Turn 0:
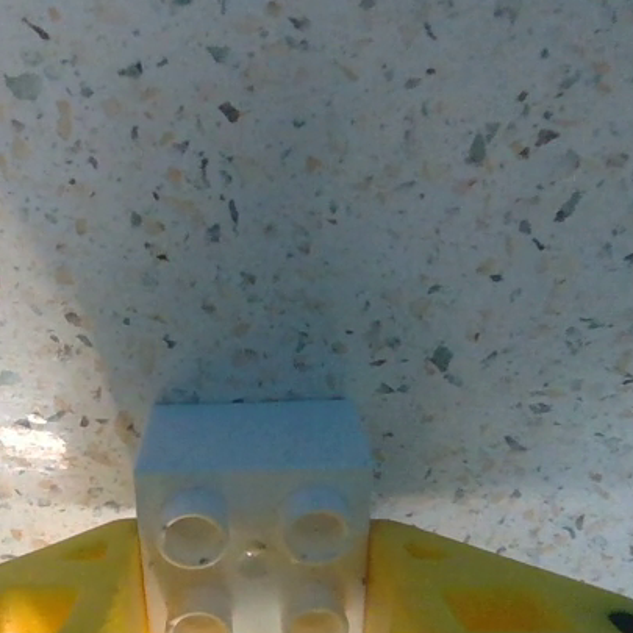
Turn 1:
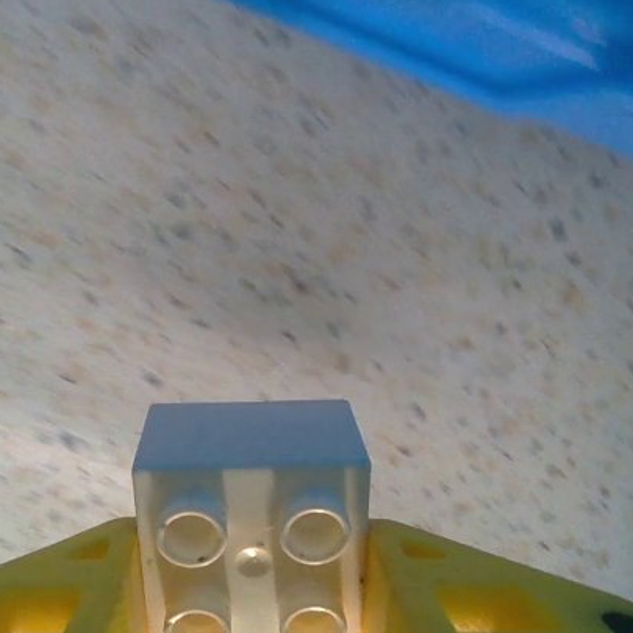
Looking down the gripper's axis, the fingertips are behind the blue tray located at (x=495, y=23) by 0.8 inches.
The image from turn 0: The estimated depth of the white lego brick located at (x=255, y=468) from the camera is 3.2 inches.
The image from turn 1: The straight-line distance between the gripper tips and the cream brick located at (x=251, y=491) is 0.7 inches.
